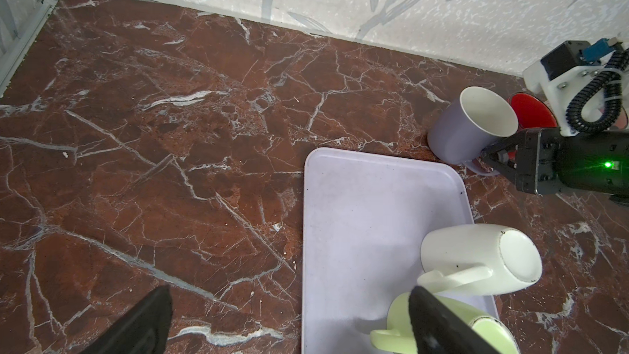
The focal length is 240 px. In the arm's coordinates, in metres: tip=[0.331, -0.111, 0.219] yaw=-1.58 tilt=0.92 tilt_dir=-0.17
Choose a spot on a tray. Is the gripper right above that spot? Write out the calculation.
Tray: at (357, 213)
Going straight down, the gripper lands at: (253, 293)
Error right in the image ≈ 0.144 m
Error up in the image ≈ 0.095 m
Image right, in the arm's axes = (cos(yaw), sin(yaw)) = (cos(-1.58), sin(-1.58)) = (-0.009, -1.000)
Image up, in the arm's axes = (-sin(yaw), cos(yaw)) = (1.000, -0.009)
Move = error right * image right + error up * image up = 0.144 * (-0.009, -1.000) + 0.095 * (1.000, -0.009) = (0.094, -0.145) m
Goal = tip + move = (0.331, -0.111) + (0.094, -0.145) = (0.425, -0.256) m
Length of the move = sqrt(0.094^2 + (-0.145)^2) = 0.173 m
Lined up (within 0.02 m)? 0.173 >= 0.02, so no
